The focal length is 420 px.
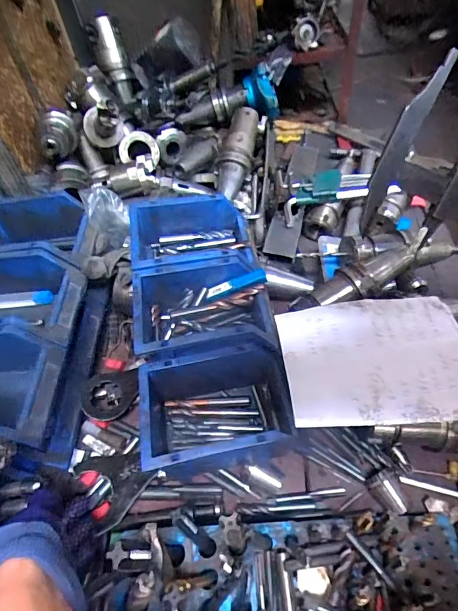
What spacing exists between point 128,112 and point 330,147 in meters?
0.357

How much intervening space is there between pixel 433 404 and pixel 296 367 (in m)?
0.134

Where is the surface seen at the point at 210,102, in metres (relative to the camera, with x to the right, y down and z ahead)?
(-0.031, -0.335, 0.688)

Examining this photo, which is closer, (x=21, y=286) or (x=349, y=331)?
(x=349, y=331)

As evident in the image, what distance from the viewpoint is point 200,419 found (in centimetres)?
43.7

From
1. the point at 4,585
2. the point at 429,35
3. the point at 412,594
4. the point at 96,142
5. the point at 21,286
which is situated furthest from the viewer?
the point at 429,35

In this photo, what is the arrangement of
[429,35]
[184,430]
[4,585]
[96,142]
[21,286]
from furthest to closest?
[429,35]
[96,142]
[21,286]
[184,430]
[4,585]

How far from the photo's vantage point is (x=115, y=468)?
1.384 feet

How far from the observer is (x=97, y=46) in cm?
72.3

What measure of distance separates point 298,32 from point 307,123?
320 mm

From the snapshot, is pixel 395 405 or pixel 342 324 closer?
pixel 395 405

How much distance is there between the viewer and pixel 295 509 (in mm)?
407

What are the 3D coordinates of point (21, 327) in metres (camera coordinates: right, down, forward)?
(-0.205, 0.022, 0.410)

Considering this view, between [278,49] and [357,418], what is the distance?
127.2 centimetres

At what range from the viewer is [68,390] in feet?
1.546

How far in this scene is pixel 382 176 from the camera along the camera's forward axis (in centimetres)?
25.6

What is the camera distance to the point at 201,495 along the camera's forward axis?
416 mm

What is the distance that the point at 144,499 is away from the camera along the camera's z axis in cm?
42.1

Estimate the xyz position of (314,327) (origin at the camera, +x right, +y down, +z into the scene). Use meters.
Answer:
(0.092, 0.024, 0.451)

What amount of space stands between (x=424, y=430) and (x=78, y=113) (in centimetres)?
72.9

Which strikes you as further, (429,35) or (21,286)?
(429,35)

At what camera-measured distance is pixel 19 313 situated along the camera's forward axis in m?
0.514

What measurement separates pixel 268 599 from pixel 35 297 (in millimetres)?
404
